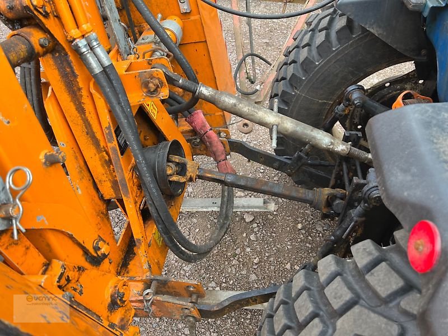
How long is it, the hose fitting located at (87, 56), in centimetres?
10cm
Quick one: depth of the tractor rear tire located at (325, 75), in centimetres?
181cm
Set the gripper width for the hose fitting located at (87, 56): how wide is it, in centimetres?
4cm
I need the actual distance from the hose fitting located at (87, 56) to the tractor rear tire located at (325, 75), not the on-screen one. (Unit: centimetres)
85cm
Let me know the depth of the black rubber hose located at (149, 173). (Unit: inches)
58in
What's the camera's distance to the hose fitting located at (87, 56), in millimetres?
1345mm
